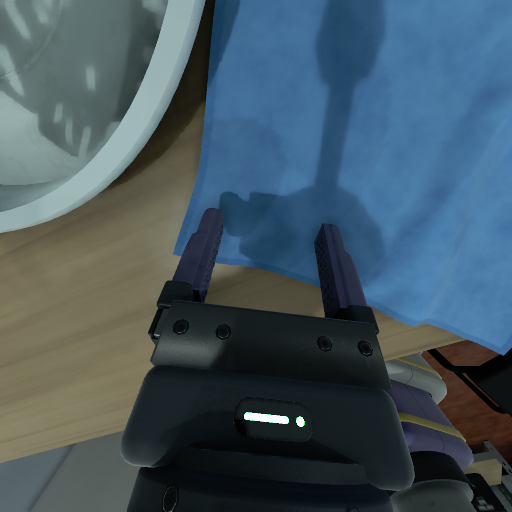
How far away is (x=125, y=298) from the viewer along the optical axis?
6.83 inches

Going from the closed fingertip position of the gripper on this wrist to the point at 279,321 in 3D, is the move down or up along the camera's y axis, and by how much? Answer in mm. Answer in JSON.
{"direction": "down", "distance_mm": 39}

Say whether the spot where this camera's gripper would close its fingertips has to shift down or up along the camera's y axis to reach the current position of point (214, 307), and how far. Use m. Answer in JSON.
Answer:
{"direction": "down", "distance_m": 0.035}

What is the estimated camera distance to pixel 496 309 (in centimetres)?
17.0

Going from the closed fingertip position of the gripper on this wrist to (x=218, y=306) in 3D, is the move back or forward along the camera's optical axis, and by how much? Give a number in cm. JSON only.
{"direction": "back", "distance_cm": 5.9}

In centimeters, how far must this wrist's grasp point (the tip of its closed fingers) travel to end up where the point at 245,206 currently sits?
2.5

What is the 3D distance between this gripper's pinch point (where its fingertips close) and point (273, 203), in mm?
21

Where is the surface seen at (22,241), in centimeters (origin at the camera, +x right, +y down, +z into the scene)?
(-17.2, -1.1, 15.6)

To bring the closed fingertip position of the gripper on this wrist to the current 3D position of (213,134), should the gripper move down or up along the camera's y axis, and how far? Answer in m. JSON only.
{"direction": "up", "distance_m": 0.054}

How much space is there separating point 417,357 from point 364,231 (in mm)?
453

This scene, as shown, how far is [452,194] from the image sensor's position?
0.417 feet

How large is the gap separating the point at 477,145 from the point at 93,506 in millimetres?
1490

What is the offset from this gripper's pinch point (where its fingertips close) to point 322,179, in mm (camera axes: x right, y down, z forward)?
(33, -31, 5)

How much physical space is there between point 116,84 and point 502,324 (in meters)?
0.323

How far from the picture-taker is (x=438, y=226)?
132mm

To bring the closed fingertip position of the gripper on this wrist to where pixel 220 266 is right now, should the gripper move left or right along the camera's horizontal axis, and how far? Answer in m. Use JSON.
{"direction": "left", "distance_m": 0.036}

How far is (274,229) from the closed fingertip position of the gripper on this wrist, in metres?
0.019

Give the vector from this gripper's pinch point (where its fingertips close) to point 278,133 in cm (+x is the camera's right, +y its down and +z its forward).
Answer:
(0.4, -5.4, -0.4)

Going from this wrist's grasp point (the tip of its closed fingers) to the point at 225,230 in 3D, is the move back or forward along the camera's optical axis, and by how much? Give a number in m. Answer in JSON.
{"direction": "forward", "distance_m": 0.019}

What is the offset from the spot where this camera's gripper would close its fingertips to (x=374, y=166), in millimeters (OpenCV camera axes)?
(64, -37, 2)
